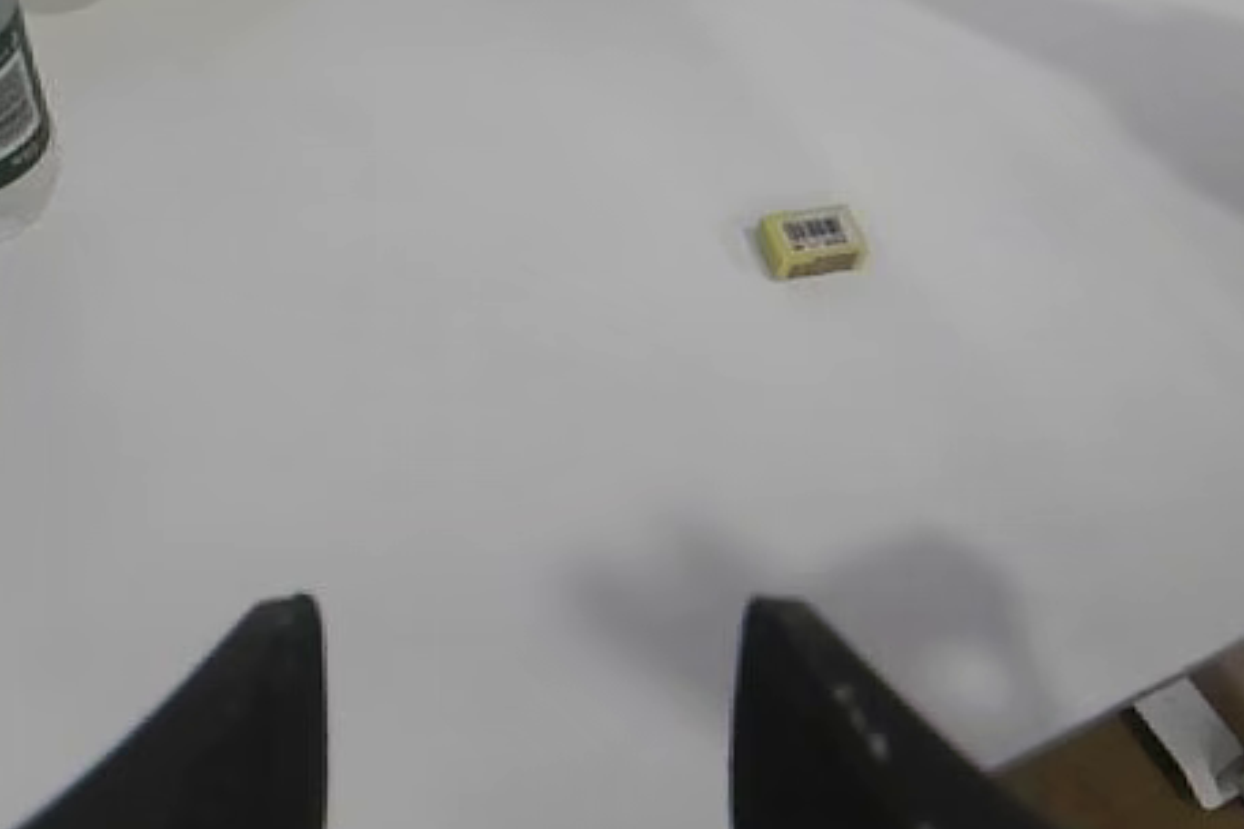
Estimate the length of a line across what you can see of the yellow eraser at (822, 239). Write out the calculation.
Physical size ≈ 3.4 cm
Opposite edges: (762, 249), (859, 234)
Size in the image = √((859 − 762)² + (249 − 234)²) = 98 px
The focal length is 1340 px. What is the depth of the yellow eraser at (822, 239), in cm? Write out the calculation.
Distance = focal length × physical size / size in the image = 1340 × 3.4 / 98 = 46.5 cm
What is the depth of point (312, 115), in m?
0.478
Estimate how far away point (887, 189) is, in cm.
47.9
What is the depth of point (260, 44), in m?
0.498
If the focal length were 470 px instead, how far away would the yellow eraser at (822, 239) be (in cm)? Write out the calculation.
Distance = focal length × physical size / size in the image = 470 × 3.4 / 98 = 16.3 cm
